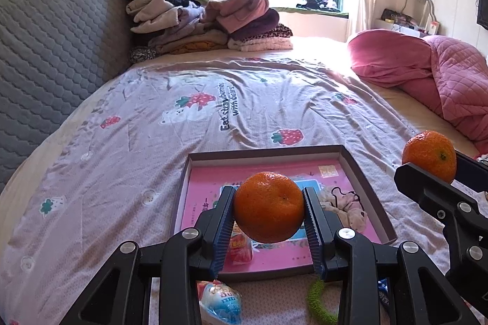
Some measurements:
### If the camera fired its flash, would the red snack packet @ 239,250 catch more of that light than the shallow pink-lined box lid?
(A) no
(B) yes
B

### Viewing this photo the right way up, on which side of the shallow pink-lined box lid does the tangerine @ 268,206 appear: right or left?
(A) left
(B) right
A

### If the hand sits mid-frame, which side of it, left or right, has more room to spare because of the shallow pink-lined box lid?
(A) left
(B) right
A

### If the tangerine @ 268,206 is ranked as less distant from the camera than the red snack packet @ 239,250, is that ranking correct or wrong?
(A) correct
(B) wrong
A

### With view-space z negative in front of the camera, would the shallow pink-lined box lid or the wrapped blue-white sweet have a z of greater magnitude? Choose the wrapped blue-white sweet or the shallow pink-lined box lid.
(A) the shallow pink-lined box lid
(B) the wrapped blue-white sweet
A

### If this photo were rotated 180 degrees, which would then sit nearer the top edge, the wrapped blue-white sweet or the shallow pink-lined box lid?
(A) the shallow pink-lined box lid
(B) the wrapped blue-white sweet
B

